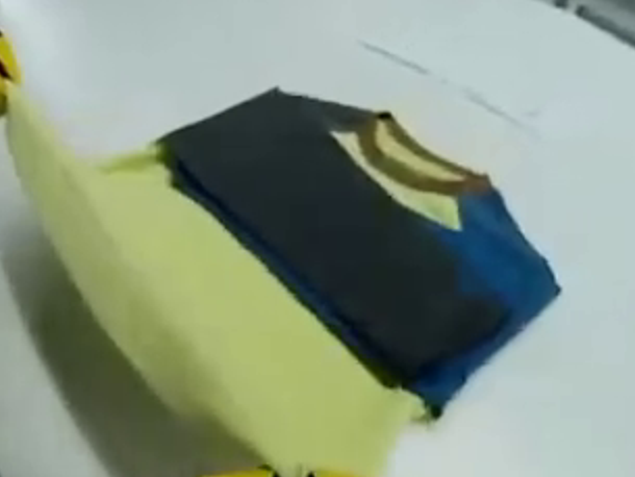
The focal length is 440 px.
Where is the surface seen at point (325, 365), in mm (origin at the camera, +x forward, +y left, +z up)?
(257, -6, -76)

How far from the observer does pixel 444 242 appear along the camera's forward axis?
1.055 ft

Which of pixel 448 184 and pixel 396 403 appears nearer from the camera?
pixel 396 403

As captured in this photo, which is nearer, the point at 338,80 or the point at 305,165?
the point at 305,165

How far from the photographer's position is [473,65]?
1.743 feet

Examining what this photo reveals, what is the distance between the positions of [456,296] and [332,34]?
17.41 inches

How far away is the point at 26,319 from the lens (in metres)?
0.28

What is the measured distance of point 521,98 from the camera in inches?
18.97

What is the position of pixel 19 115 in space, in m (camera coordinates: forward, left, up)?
(0.219, 0.180, 0.079)

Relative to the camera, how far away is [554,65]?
0.56 m

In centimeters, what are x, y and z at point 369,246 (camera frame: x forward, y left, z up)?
(31.6, -3.7, -0.6)

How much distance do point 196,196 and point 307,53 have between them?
29.0 centimetres

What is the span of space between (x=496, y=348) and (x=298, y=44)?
459 mm

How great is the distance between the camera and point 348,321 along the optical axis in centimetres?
27.4

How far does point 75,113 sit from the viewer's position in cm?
45.5

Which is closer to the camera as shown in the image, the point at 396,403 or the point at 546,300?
the point at 396,403

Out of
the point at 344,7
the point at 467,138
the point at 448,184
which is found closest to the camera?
the point at 448,184

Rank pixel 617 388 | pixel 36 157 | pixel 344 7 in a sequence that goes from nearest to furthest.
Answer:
1. pixel 36 157
2. pixel 617 388
3. pixel 344 7

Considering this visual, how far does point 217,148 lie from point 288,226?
11.2 cm

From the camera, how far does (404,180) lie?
1.205 feet

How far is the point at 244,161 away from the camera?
37.3 cm

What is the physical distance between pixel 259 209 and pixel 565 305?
0.810ft

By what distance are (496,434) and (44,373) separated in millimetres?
299
